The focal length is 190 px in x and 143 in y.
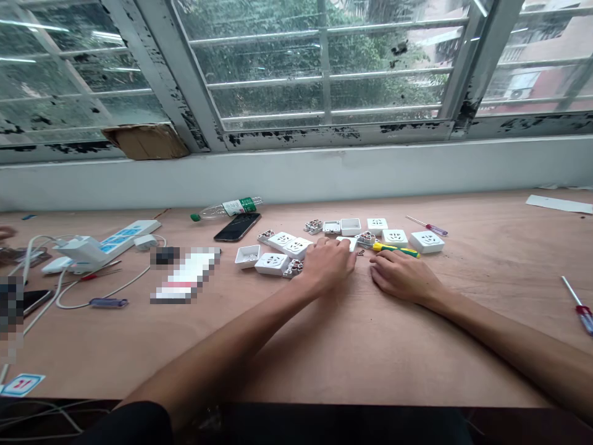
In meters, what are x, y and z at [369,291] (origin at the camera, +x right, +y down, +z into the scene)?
(0.133, 0.165, 0.336)

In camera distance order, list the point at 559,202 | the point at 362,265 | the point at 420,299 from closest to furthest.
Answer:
the point at 420,299, the point at 362,265, the point at 559,202

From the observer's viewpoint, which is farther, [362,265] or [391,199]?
[391,199]

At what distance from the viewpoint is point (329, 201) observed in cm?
68.1

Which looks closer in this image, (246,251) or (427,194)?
(246,251)

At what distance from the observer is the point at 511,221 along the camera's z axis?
0.426 metres

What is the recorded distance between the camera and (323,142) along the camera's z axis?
628 mm

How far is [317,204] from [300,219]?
0.128 m

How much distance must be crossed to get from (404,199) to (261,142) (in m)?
0.539

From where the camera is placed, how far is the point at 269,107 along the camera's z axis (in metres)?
0.587

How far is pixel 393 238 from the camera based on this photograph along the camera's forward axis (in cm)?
40.4

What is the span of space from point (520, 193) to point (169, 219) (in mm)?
1193

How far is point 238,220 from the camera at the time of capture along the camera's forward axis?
68.3cm

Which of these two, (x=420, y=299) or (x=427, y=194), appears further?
(x=427, y=194)

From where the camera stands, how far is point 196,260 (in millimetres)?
469

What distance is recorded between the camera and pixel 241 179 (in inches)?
27.50

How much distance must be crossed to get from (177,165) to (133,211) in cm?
33.2

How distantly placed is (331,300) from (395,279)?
0.122m

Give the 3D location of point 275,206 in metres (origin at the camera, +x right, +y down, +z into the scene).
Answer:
(-0.069, -0.078, 0.715)

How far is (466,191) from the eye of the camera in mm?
594

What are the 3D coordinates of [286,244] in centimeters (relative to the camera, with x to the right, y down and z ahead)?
(-2.0, 6.8, 45.2)

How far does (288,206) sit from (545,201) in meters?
0.799

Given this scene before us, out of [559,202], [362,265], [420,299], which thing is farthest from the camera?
[559,202]
